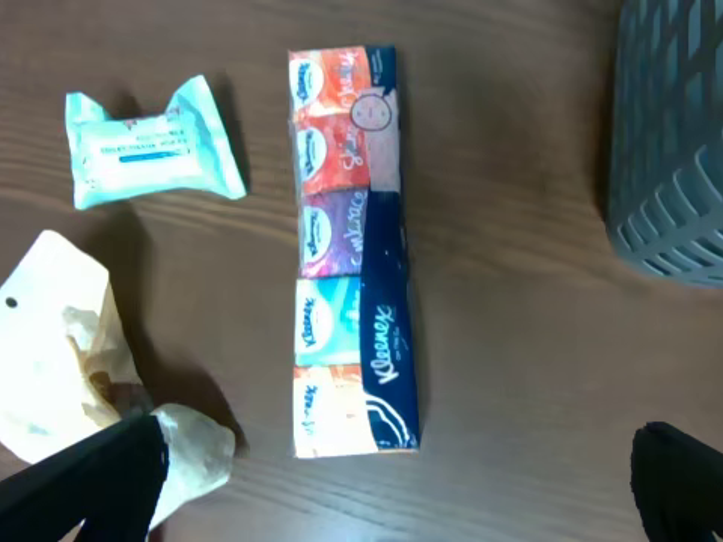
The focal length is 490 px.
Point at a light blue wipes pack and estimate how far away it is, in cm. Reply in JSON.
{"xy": [155, 145], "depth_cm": 33.2}
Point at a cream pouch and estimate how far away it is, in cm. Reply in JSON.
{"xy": [41, 339], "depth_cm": 33.2}
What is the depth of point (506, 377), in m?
0.340
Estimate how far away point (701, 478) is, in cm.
7.3
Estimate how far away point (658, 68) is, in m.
0.255
